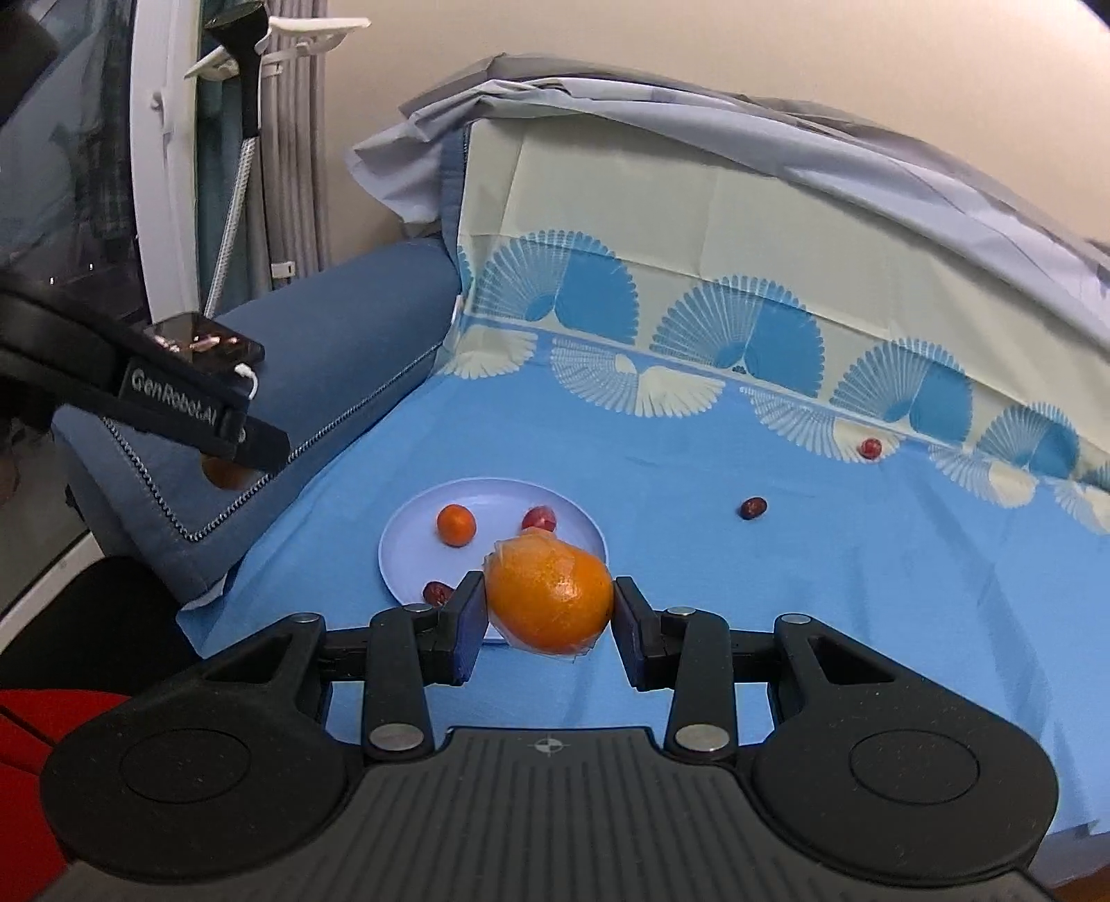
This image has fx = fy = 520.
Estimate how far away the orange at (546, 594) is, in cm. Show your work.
Actual span: about 3.6 cm
Edge pixels: (485, 561), (604, 626)
Span in the image = sqrt((604 - 485)^2 + (626 - 561)^2) = 136 px
Depth = focal length * actual span / span in the image = 520 * 3.6 / 136 = 13.8 cm
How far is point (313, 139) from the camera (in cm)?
90.4
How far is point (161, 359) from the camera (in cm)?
8.9
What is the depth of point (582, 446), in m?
0.626
